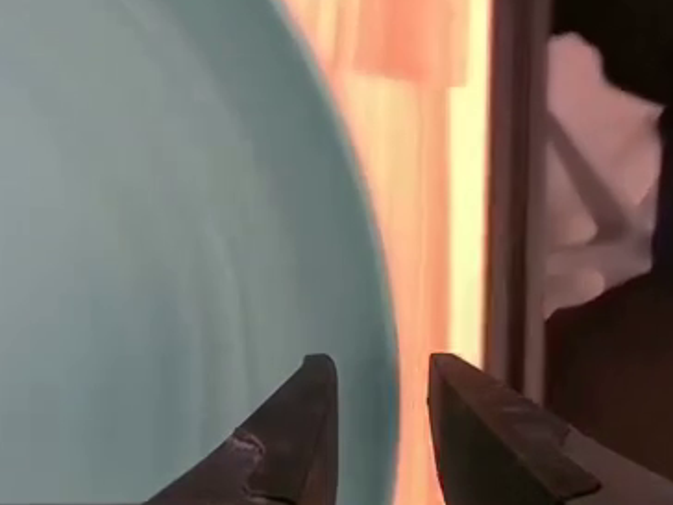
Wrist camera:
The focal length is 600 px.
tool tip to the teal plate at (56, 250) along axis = 0.040 metres
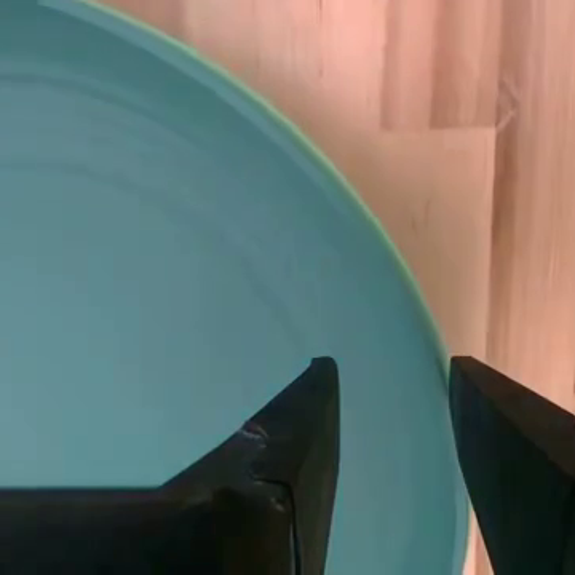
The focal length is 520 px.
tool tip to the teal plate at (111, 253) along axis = 0.037 metres
